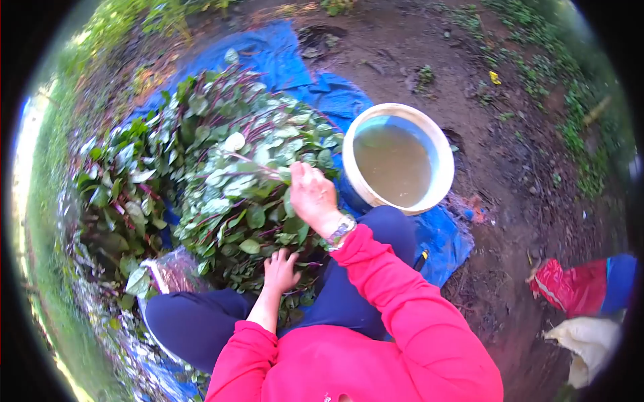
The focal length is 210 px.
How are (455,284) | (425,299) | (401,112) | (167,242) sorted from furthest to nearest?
(455,284)
(167,242)
(401,112)
(425,299)

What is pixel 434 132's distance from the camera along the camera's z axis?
0.524 meters

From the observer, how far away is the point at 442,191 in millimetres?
484

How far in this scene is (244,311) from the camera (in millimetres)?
468

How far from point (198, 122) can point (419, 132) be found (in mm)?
753

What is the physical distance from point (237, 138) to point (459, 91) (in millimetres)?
1242

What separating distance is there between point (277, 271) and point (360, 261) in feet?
0.936

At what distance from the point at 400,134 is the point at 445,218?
44.9cm

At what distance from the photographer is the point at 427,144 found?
568 millimetres

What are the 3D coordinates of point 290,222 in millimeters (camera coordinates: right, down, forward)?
(-102, 45, 568)

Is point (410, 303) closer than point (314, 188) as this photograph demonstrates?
Yes

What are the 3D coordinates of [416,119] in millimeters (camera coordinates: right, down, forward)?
(260, -249, 523)

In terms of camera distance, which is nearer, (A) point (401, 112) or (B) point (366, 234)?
(B) point (366, 234)

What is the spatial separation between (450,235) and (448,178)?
1.374 ft

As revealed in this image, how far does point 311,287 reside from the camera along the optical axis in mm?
676

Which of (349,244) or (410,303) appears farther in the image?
(349,244)

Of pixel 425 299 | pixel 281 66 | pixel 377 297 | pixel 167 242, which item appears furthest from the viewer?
pixel 281 66

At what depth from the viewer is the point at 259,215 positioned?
1.848 ft

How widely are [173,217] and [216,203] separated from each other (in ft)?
1.035

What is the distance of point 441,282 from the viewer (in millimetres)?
717

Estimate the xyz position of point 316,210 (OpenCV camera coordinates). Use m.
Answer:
(-0.017, 0.007, 0.340)

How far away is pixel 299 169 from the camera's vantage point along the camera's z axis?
36.3 cm

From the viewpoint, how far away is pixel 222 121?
636mm
